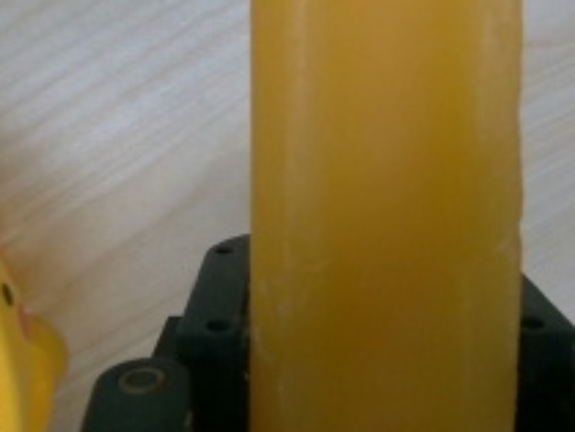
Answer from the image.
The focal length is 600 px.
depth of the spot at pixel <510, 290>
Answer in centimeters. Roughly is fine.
The spot at pixel <510, 290> has a depth from the camera of 7 cm.
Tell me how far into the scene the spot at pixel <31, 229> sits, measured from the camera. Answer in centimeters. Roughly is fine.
The camera is separated from the spot at pixel <31, 229> by 19 cm.
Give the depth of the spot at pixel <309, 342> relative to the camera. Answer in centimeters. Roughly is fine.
The spot at pixel <309, 342> has a depth from the camera of 7 cm.
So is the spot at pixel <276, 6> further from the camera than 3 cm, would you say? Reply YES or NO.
YES
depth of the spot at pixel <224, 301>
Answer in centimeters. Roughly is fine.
The picture puts the spot at pixel <224, 301> at a depth of 9 cm.
